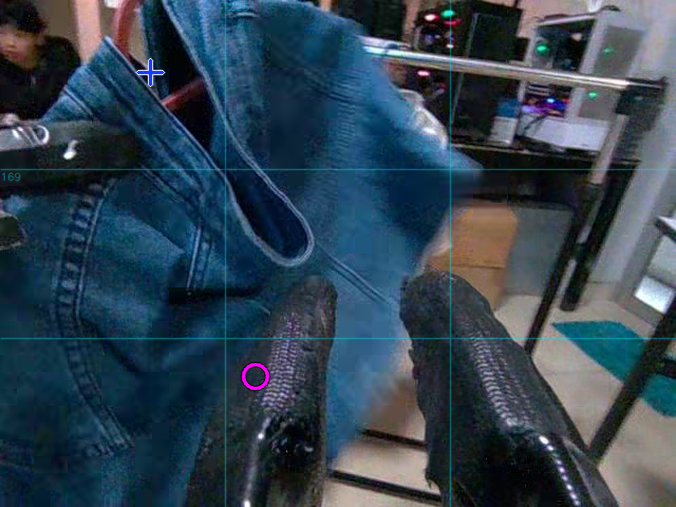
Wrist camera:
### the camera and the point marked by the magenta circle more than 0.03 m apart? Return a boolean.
True

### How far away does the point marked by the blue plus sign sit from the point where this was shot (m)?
0.218 m or so.

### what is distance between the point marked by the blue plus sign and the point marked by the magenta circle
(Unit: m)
About 0.205 m, straight-line.

